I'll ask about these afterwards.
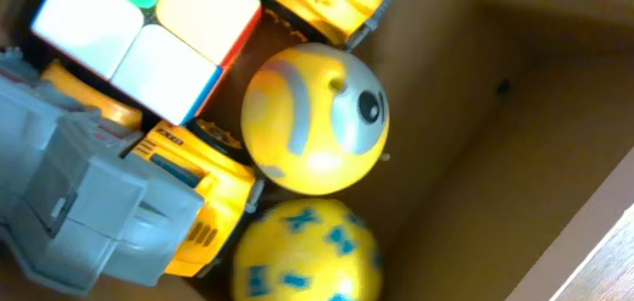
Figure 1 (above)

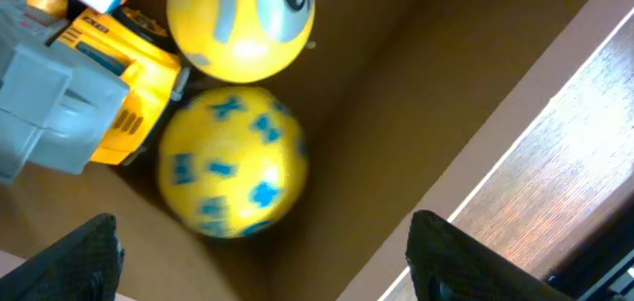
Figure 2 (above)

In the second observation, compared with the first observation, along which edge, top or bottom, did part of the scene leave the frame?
Top

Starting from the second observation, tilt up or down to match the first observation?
Up

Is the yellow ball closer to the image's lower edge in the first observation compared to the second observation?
Yes

